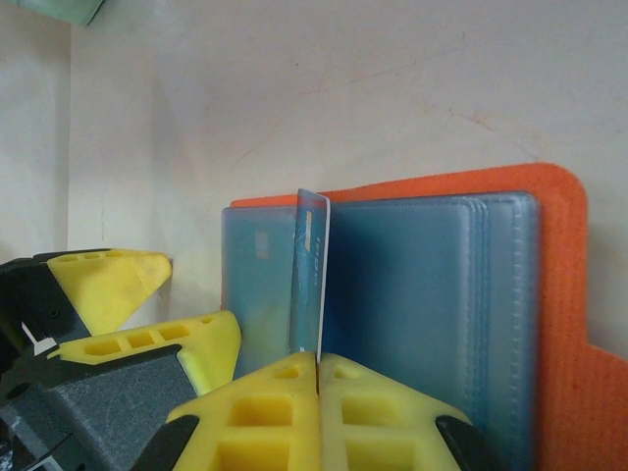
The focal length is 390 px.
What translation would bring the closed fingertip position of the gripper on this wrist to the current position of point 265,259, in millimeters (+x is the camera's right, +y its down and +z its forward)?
(-19, -25, 49)

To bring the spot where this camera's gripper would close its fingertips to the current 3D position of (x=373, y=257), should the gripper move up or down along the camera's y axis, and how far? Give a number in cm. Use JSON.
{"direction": "up", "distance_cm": 2.8}

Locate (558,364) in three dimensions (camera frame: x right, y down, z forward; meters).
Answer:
(0.046, 0.024, 0.071)

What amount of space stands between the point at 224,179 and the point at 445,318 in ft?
0.45

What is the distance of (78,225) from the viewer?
1.533 feet

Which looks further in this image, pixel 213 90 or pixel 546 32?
pixel 213 90

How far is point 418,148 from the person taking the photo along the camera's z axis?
10.6 cm

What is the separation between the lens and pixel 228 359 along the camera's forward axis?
147 millimetres

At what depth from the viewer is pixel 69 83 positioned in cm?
55.8

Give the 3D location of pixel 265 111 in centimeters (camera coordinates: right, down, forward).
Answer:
(-2.0, -5.3, 16.3)

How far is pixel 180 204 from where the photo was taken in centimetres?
23.1

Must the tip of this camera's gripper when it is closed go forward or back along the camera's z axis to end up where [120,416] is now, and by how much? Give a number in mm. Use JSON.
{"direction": "forward", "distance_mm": 21}

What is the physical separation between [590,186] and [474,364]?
42mm

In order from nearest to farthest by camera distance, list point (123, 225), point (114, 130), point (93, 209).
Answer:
point (123, 225)
point (114, 130)
point (93, 209)

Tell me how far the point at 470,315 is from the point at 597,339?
2.4 cm

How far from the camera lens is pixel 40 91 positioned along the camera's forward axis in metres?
0.54

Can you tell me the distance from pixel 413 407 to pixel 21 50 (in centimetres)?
67.3

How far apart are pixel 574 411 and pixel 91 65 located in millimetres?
501

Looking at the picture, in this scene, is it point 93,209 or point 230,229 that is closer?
point 230,229

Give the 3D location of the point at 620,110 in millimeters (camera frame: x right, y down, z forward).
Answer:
(58, -24, 72)

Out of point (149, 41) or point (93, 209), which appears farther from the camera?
point (93, 209)

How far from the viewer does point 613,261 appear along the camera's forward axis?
0.07m

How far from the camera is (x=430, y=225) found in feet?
0.28

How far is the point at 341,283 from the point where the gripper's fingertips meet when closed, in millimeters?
27

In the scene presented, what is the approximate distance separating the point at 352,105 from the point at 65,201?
0.56 m

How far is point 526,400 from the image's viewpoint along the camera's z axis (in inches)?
2.82

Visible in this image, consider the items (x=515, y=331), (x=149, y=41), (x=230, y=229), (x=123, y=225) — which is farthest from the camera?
(x=123, y=225)
